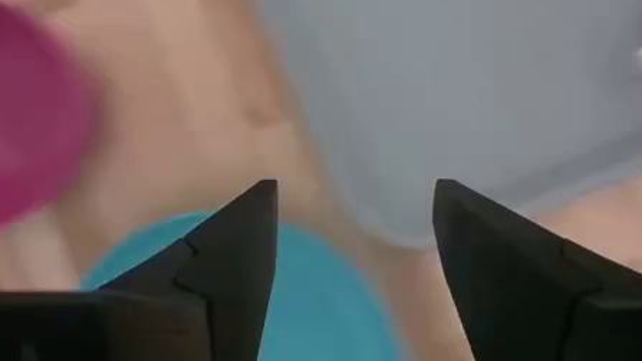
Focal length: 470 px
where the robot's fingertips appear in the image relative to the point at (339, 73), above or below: below
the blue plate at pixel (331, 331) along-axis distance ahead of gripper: 14.3 cm
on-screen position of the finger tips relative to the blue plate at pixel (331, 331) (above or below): above
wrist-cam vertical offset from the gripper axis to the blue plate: 18.7 cm down
